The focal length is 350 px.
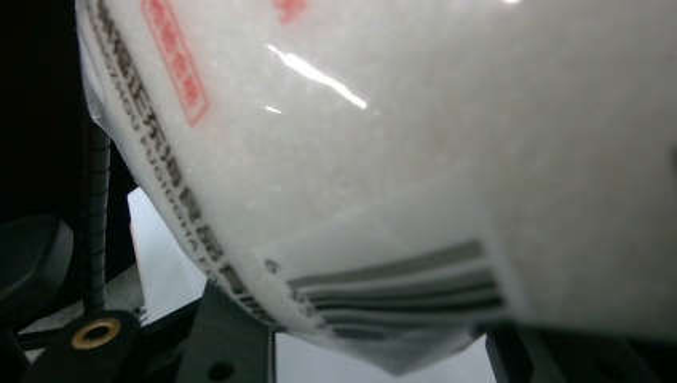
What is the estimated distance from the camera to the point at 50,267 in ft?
0.65

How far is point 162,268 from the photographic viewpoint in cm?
26.7

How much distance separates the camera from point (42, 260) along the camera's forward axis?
19.7 centimetres

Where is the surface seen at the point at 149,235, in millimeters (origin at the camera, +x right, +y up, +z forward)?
(-167, -39, 305)

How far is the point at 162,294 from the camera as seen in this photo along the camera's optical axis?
24.8cm

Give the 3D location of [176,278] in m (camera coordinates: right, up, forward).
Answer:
(-0.118, -0.064, 0.253)

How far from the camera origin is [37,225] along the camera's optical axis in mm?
220

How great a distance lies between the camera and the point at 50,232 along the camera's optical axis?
0.707ft

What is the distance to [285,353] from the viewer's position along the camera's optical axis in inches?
7.16

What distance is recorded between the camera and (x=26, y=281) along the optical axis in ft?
0.61

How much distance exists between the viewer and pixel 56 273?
20.2 cm
